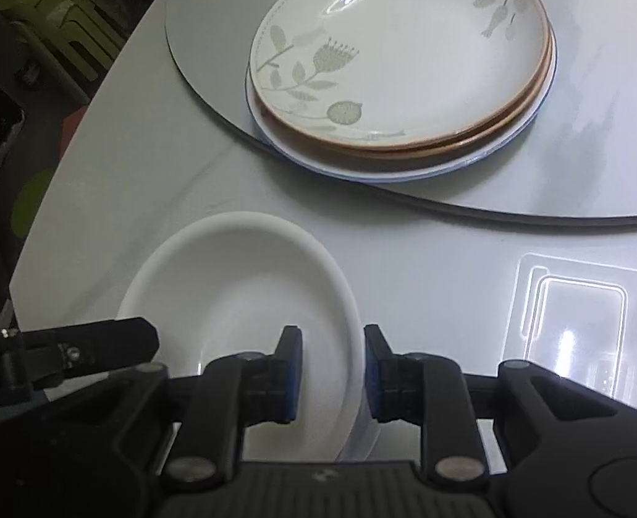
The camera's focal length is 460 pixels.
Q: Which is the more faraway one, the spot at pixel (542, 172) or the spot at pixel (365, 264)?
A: spot at pixel (365, 264)
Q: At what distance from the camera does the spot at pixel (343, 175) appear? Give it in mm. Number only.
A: 238
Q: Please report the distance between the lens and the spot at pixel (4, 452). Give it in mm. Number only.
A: 54
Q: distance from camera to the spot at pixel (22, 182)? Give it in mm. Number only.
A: 1581
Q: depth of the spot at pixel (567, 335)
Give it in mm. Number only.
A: 224
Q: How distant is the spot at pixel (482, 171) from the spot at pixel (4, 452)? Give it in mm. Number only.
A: 257
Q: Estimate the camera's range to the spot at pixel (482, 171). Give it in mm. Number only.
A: 251
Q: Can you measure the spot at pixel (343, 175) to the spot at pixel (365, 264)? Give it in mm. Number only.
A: 63
